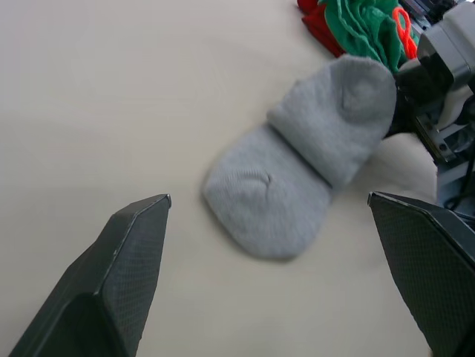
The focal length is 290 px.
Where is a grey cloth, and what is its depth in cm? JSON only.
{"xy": [266, 191], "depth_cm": 17.4}
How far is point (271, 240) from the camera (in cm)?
16.1
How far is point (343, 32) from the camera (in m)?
0.348
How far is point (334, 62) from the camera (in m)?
0.210
